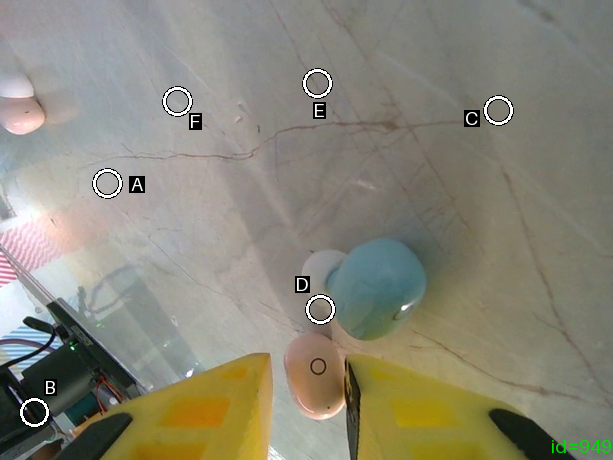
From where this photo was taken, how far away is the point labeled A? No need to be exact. ~154 mm.
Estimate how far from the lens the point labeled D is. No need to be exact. ~99 mm.
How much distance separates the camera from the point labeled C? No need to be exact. ~50 mm.
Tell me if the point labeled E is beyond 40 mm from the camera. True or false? True.
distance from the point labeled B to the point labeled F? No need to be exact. ~431 mm.
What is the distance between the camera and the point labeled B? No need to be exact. ~379 mm.
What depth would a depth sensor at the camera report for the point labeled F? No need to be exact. ~95 mm.
